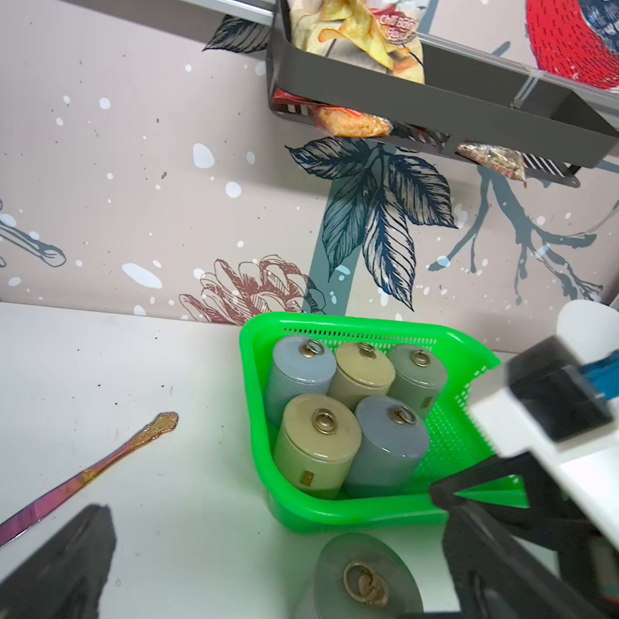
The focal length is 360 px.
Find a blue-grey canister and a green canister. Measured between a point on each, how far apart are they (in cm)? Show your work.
Blue-grey canister: at (303, 366), depth ≈ 41.9 cm
Green canister: at (421, 379), depth ≈ 45.5 cm
Offset across the image ≈ 15.2 cm
Depth offset = 45.5 - 41.9 = 3.6 cm
Straight-line distance = sqrt(offset across the image^2 + depth offset^2) = sqrt(15.2^2 + 3.6^2) = 15.6 cm
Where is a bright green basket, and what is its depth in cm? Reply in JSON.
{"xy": [460, 448], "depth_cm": 49.8}
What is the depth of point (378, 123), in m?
0.37
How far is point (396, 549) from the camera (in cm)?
37.0
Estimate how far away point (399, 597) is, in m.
0.25
